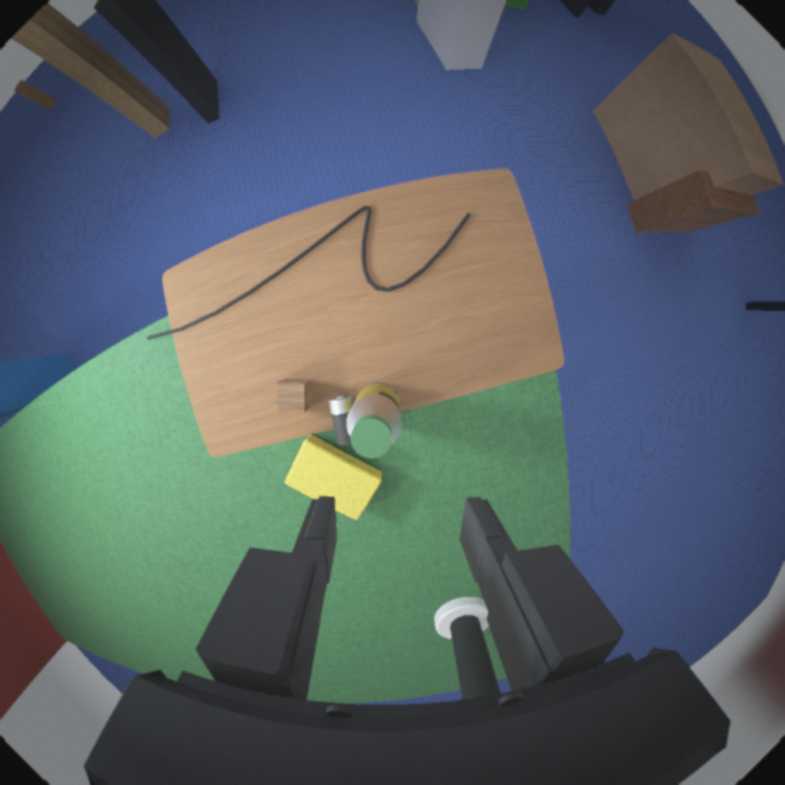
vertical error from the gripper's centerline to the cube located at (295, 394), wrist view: Up 14 millimetres.
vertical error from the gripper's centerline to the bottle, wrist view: Up 11 millimetres.
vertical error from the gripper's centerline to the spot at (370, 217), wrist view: Up 209 millimetres.
